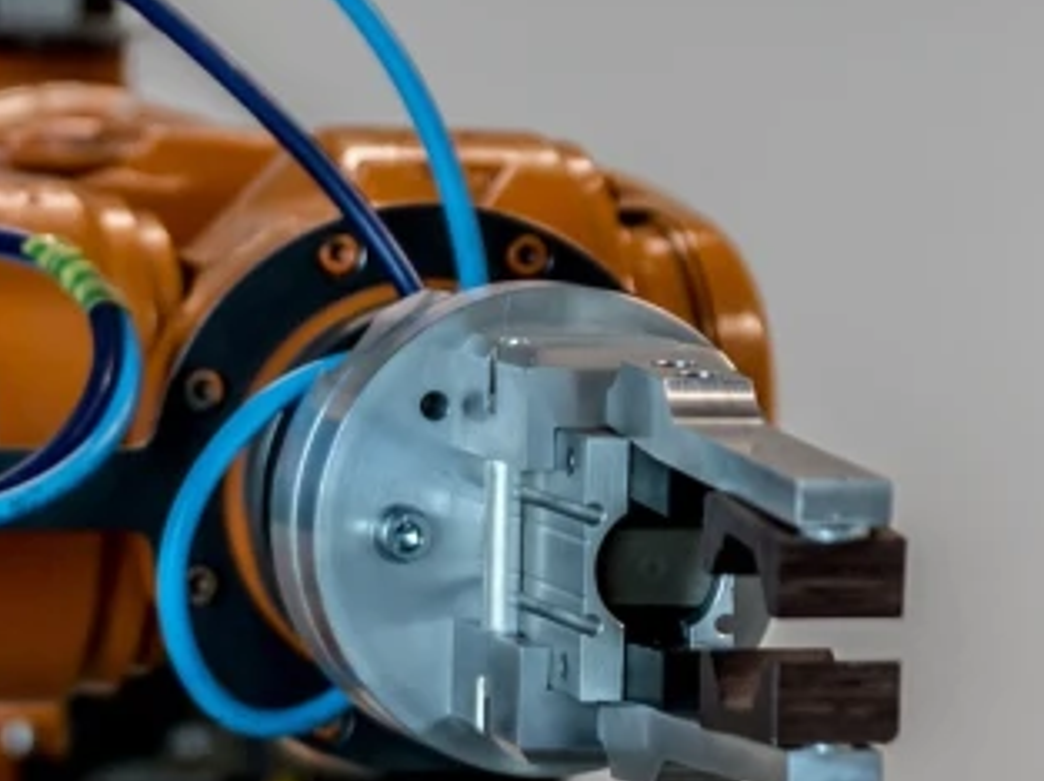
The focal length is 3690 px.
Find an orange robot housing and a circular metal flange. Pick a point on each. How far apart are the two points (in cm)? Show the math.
Orange robot housing: pixel (188, 298), depth ≈ 116.5 cm
Circular metal flange: pixel (238, 372), depth ≈ 111.0 cm
Difference in the image plane ≈ 3.3 cm
Depth difference = 116.5 - 111.0 = 5.5 cm
Straight-line distance = √(difference in the image plane² + depth difference²) = √(3.3² + 5.5²) = 6.4 cm
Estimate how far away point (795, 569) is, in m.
0.939
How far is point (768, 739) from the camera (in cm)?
94.7
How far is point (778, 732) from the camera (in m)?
0.946
